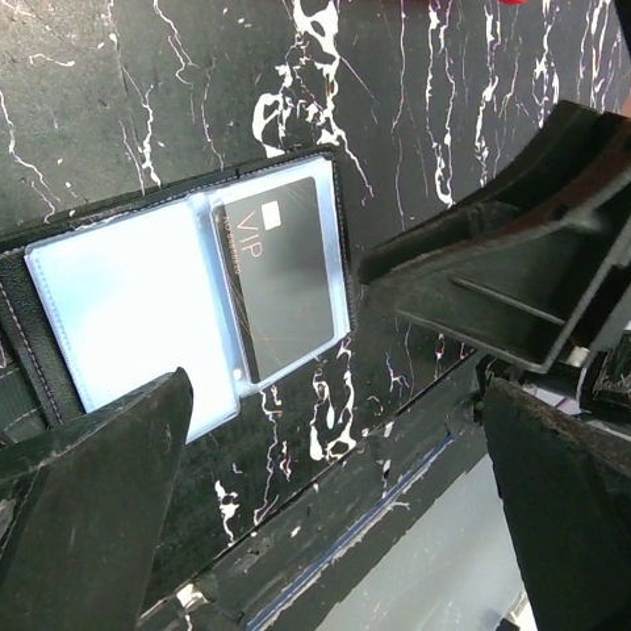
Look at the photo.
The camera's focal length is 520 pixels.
At the same range, which of the card holder at (213, 275) or the black VIP credit card at (268, 230) would return fewer points to a depth camera?
a. the black VIP credit card b. the card holder
Answer:
a
Along a one-metre shelf, which could you line up more of, end to end: the black VIP credit card at (268, 230) or the card holder at (213, 275)?
a. the card holder b. the black VIP credit card
Answer:
b
